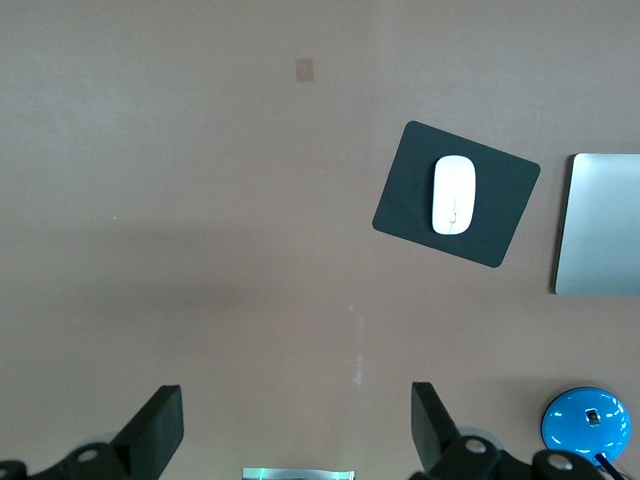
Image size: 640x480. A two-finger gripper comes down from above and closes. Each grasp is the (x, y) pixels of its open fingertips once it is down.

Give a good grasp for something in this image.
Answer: [[424, 194], [477, 194]]

